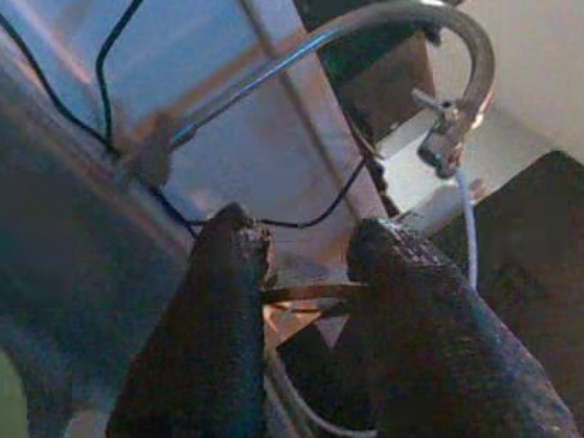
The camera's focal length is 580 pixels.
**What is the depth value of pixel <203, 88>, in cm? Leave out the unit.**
57.7

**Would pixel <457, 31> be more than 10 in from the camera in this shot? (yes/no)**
Yes

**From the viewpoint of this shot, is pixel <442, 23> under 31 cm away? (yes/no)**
No

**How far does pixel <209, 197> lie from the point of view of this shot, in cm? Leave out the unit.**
69.9

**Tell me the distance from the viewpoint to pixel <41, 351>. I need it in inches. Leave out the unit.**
21.6

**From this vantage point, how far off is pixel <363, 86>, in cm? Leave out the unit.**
72.9

